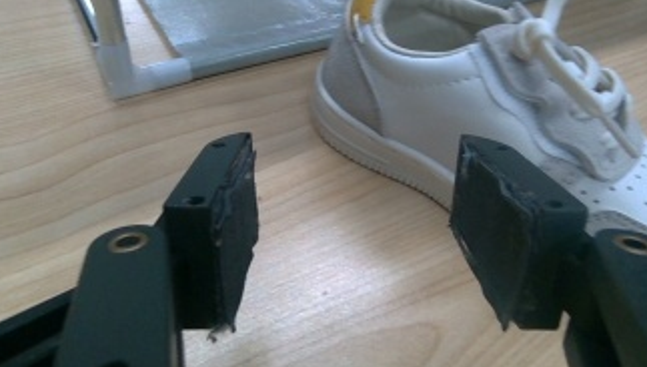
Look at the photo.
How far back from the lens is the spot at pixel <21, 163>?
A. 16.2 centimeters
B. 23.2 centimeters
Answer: A
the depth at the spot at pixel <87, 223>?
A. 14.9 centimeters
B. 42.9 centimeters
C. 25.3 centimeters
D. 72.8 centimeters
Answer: A
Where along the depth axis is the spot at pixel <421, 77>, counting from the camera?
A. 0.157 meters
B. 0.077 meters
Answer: A
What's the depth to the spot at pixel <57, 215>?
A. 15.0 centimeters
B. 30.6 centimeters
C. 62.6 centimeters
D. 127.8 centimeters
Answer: A
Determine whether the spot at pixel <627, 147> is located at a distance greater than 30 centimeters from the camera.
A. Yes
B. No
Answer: B
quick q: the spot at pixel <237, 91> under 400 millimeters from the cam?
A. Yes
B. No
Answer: A
